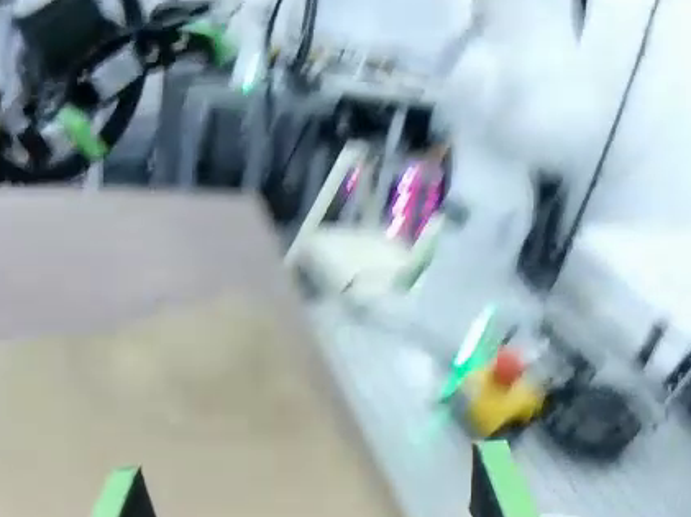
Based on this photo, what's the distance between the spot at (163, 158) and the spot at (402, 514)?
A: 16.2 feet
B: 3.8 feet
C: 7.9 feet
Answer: C
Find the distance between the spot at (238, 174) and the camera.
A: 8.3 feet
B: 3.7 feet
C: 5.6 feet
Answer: A
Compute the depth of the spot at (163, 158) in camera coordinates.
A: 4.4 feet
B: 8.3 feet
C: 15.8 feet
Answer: B
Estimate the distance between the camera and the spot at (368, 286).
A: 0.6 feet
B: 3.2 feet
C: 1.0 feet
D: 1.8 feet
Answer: B
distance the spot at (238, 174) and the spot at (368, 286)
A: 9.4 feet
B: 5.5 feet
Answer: B
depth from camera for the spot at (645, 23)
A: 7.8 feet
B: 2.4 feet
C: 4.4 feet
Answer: A
